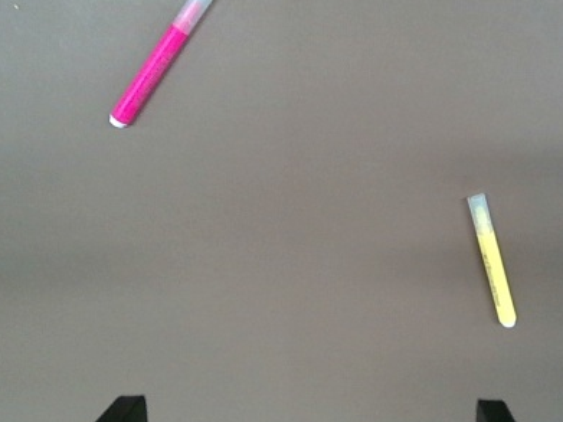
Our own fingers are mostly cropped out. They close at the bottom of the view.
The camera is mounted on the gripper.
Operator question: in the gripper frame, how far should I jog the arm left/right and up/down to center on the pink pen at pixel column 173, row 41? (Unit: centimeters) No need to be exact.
It's 13 cm to the left and 16 cm up in the gripper's frame.
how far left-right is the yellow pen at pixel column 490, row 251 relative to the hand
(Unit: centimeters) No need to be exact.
Probably 14 cm to the right.
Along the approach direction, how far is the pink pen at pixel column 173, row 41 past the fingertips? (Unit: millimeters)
301 mm forward.
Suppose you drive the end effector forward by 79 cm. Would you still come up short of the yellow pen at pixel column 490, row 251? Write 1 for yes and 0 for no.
0
